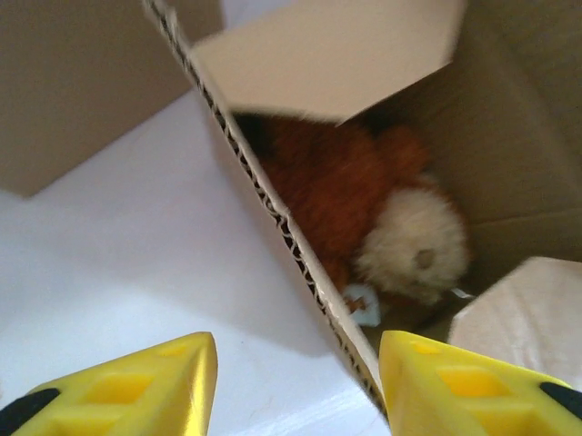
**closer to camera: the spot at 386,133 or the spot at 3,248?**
The spot at 386,133.

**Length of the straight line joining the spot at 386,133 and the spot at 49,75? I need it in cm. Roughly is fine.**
23cm.

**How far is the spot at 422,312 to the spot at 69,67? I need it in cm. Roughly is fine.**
31cm.

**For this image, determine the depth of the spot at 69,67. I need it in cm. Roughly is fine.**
24cm.

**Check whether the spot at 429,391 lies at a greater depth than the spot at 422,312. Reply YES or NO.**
NO.

